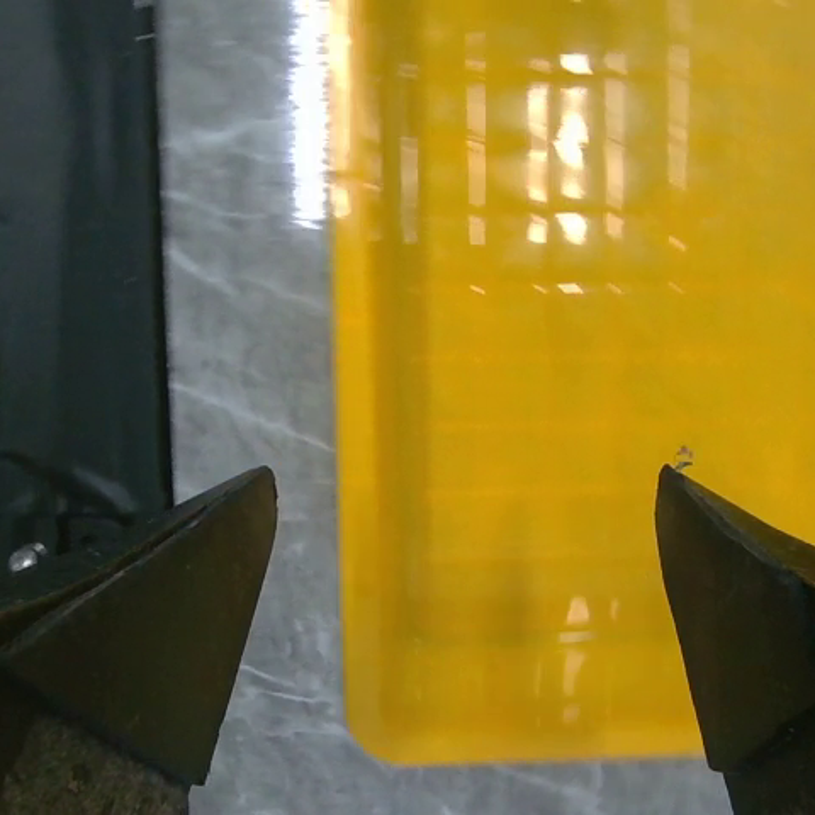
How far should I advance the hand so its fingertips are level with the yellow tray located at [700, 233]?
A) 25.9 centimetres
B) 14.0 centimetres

B)

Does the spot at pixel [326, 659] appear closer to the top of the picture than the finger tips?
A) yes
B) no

B)

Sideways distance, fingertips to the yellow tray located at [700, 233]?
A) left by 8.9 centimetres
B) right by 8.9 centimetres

B)

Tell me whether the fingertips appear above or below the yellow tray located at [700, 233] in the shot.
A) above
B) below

B)

